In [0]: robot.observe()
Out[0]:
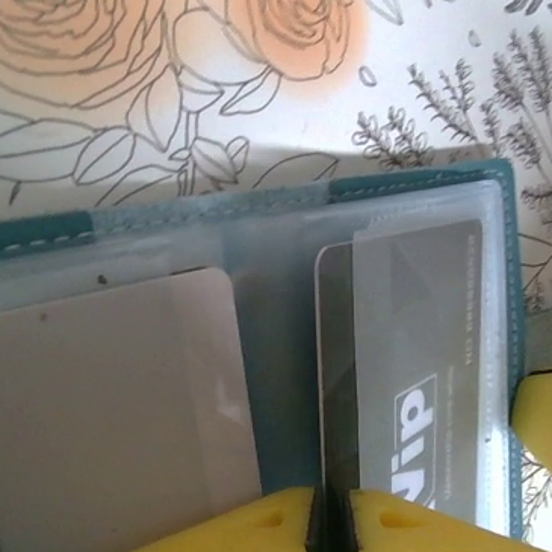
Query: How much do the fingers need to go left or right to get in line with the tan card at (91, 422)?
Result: left by 1.2 inches
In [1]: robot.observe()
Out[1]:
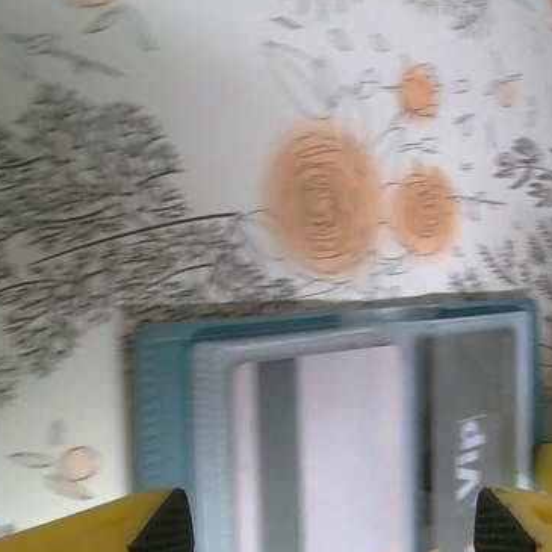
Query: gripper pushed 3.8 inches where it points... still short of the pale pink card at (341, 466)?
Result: no
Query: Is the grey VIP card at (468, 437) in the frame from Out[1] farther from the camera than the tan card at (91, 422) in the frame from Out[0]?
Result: yes
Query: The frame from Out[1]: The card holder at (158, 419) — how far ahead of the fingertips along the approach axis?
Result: 1.5 inches
